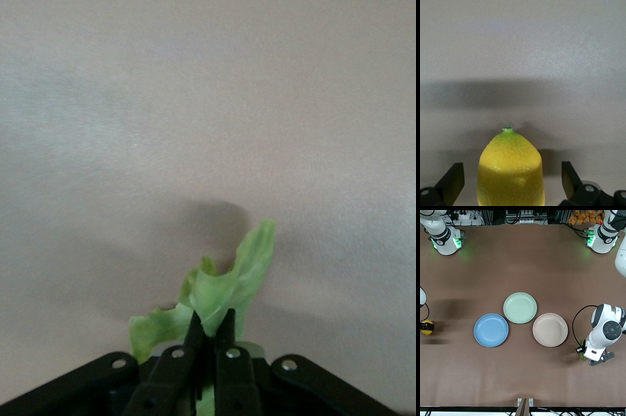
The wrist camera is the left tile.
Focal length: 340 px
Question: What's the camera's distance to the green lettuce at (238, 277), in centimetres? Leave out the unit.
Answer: 15.6

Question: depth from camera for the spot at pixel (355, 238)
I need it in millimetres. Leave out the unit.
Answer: 183

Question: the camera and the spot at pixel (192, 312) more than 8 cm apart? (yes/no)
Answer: Yes.

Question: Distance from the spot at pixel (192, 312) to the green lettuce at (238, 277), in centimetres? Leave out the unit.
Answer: 2.6

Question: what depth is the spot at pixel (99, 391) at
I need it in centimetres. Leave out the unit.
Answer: 10.2

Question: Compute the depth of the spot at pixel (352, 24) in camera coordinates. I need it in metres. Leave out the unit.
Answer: 0.173

